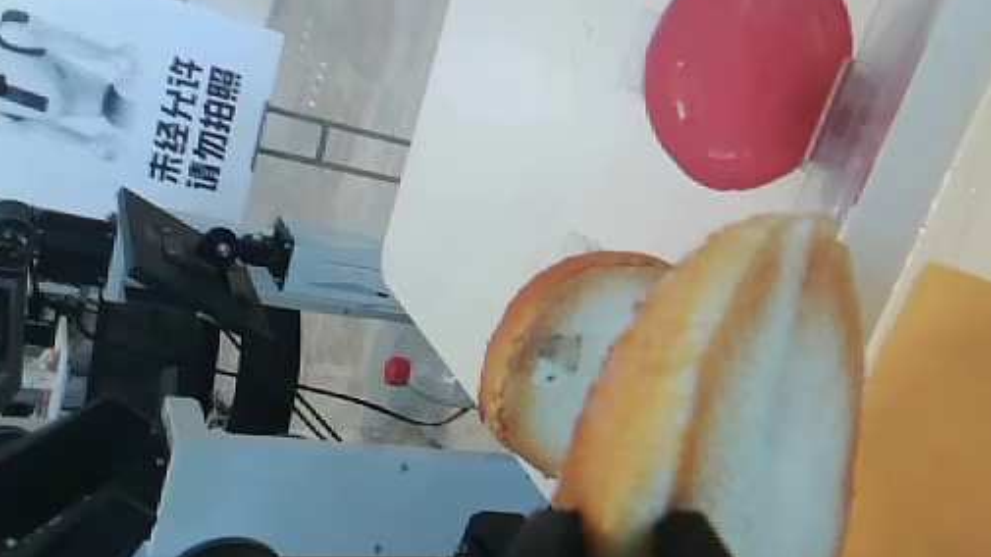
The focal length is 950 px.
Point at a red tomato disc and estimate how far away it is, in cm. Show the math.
Position in the image: (752, 46)
Endpoints: (659, 29), (825, 103)
Apparent size = √((825 - 659)² + (103 - 29)²) = 182 px
Physical size ≈ 6.3 cm
Depth = focal length · physical size / apparent size = 950 · 6.3 / 182 = 32.9 cm
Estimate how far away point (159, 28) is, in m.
2.424
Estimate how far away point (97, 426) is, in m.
0.390
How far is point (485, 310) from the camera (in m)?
0.585
